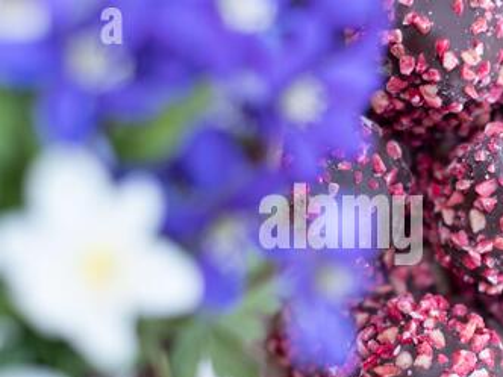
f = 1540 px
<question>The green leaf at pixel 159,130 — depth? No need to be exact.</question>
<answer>20 centimeters</answer>
